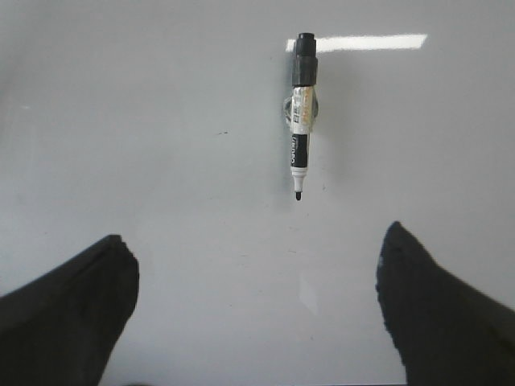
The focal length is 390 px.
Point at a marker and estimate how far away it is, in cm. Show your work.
Position in the image: (302, 110)
Endpoints: (296, 198), (308, 33)
Apparent span = √((308 − 296)² + (198 − 33)²) = 165 px
Actual span ≈ 13.4 cm
Depth = focal length × actual span ÷ apparent span = 390 × 13.4 ÷ 165 = 31.7 cm
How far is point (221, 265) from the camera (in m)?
0.383
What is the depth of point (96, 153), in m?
0.357
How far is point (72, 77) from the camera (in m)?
0.342
